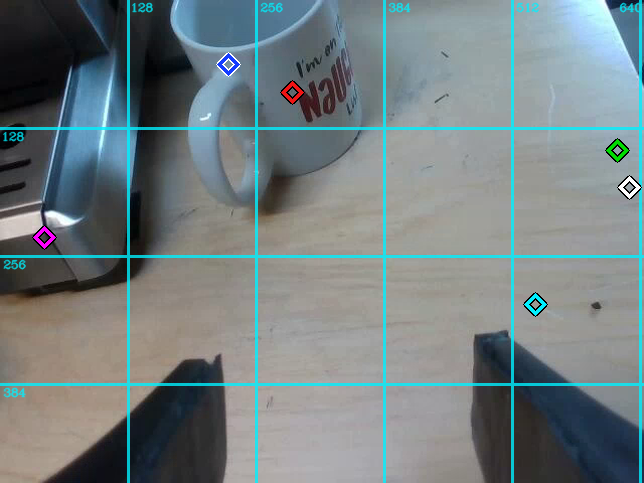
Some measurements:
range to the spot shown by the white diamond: 312 millimeters
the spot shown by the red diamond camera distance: 309 millimeters
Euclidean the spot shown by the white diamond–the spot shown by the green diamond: 25 millimeters
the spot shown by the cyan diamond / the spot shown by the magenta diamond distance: 242 millimeters
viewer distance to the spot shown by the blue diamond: 292 millimeters
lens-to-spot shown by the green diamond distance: 325 millimeters
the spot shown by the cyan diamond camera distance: 289 millimeters
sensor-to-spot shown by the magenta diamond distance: 311 millimeters
